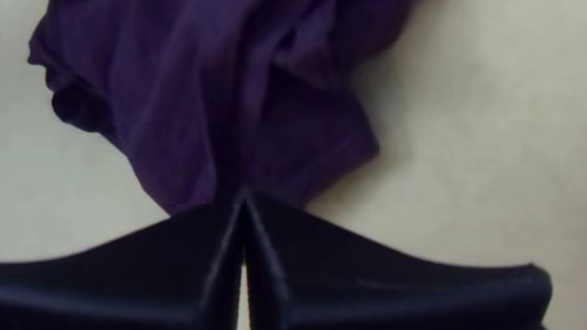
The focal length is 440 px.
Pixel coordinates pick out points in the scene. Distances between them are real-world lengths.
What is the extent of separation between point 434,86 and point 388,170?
0.054 m

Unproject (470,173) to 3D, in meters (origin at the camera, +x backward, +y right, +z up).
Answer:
(-0.225, 0.096, -0.008)

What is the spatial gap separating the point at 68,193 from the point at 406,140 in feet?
0.836

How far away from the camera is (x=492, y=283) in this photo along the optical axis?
4.4 centimetres

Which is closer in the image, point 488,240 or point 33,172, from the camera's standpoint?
point 488,240

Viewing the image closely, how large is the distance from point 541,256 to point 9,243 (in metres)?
0.407

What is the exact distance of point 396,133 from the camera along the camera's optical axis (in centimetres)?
24.1

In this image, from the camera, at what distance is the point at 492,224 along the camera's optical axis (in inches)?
8.59

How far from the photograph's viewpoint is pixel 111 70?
257 mm

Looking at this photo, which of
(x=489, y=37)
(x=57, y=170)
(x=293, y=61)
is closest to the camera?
(x=293, y=61)

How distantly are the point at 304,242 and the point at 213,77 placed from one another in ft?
0.510

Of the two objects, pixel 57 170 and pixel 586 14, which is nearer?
pixel 586 14

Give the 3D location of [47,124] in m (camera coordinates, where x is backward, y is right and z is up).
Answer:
(-0.334, -0.211, 0.029)

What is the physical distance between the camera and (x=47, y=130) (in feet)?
1.092

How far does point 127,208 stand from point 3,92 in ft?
0.693

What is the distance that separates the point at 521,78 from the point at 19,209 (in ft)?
1.300

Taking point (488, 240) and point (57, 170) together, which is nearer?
point (488, 240)

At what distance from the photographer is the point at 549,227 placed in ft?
0.679

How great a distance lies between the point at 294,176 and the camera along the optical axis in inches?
8.87

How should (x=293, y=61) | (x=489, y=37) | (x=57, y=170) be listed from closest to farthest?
1. (x=293, y=61)
2. (x=489, y=37)
3. (x=57, y=170)

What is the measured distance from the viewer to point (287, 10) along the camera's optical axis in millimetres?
205

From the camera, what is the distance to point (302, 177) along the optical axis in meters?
0.225

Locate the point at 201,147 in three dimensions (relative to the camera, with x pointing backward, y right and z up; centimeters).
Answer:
(-22.1, -4.7, 0.9)
